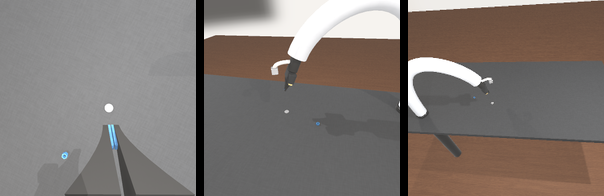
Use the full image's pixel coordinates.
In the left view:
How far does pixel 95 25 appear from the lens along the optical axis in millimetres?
203

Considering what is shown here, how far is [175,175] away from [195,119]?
139 millimetres

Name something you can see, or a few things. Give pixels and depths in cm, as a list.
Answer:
- nut (64, 156): 20.4 cm
- coin (108, 108): 19.8 cm

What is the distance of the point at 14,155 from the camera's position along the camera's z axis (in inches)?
8.54

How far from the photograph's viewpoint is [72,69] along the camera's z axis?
8.13 inches

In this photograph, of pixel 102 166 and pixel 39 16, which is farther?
pixel 39 16

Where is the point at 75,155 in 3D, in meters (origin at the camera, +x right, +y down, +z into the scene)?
(-0.057, 0.147, 0.205)

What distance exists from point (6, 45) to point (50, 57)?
0.130 metres

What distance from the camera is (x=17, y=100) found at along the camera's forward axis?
0.216 meters

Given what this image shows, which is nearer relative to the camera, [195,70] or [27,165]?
[195,70]

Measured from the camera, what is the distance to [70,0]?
207mm

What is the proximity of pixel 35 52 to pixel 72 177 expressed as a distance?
336 mm

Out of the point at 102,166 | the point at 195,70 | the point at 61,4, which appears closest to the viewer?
the point at 102,166

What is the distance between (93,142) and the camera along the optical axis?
20.2 centimetres

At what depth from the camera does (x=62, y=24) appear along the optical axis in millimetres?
208

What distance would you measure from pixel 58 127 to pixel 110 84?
0.564ft

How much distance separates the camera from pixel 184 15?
18.9cm

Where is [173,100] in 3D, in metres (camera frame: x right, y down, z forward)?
(0.176, 0.006, 0.190)
